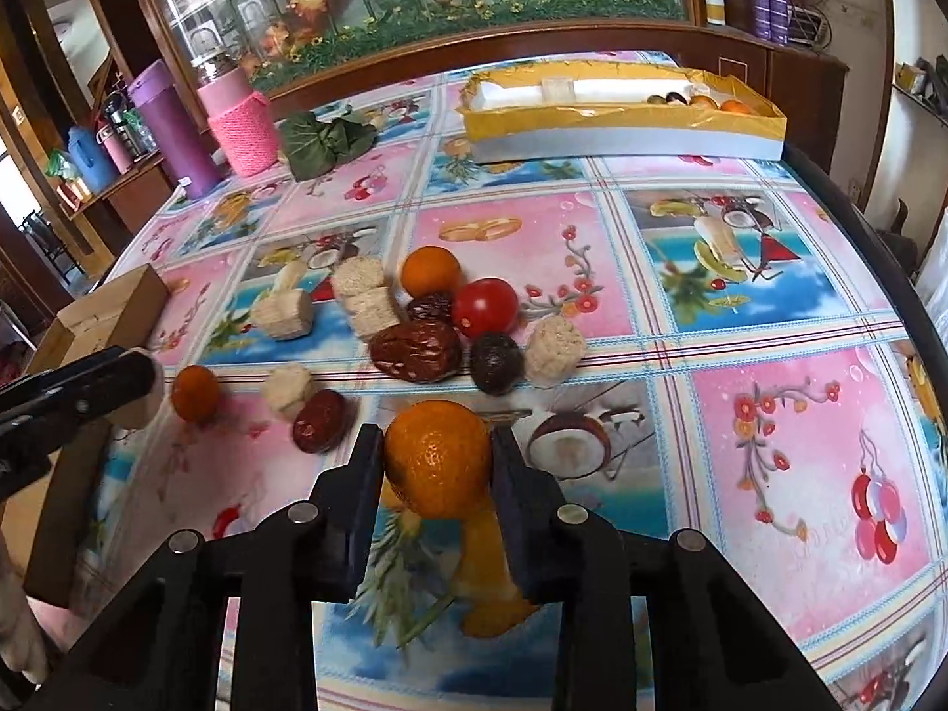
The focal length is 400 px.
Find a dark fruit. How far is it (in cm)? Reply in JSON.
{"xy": [495, 362], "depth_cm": 16.0}
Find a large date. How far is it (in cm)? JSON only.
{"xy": [415, 351], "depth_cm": 17.3}
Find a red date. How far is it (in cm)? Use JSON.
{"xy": [320, 421], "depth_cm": 16.7}
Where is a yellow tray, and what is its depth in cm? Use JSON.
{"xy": [622, 131], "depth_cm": 25.9}
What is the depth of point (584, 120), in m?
0.258
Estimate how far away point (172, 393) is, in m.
0.197
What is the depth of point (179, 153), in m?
0.454
